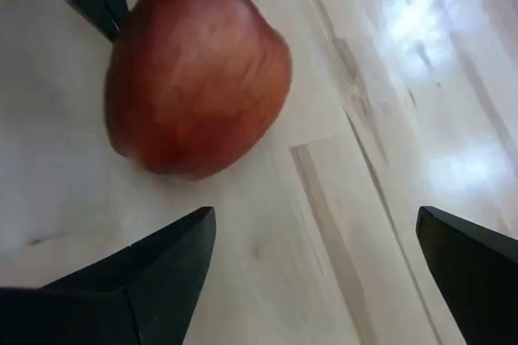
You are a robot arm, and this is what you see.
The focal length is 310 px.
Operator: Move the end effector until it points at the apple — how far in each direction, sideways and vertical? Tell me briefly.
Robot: Roughly 4.3 centimeters left and 4.4 centimeters up.
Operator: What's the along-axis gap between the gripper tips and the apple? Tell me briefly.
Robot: Roughly 0.8 centimeters.
